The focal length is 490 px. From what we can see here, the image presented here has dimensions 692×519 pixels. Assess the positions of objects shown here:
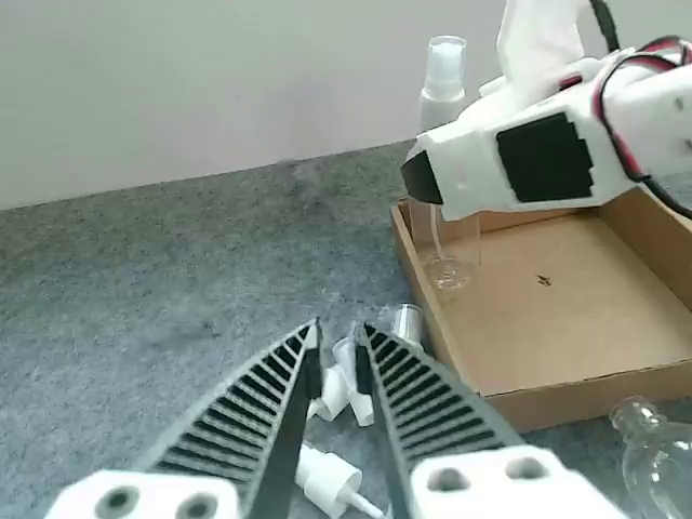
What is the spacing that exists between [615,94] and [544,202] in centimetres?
3.9

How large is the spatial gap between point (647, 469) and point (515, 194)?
5.69 inches

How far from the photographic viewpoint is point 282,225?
1.272ft

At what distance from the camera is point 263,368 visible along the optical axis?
0.366ft

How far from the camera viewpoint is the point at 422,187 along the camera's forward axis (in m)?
0.21

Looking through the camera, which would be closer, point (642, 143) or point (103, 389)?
point (642, 143)

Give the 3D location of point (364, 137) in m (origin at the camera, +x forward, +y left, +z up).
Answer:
(0.456, -0.018, 0.114)

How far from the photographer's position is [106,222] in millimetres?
425

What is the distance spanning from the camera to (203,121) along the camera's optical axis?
17.03 inches

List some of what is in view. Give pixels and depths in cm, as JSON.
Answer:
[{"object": "box", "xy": [562, 304], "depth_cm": 29.1}, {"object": "capped bottle", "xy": [443, 97], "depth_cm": 23.8}]

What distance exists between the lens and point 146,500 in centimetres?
7.1

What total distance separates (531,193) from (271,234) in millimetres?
244

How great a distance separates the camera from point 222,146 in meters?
0.45

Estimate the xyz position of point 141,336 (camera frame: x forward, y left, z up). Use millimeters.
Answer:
(317, 133, -50)

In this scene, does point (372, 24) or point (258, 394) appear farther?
point (372, 24)

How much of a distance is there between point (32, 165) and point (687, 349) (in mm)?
518

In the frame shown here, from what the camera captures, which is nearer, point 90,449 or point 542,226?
point 90,449

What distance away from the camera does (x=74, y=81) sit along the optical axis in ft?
1.32
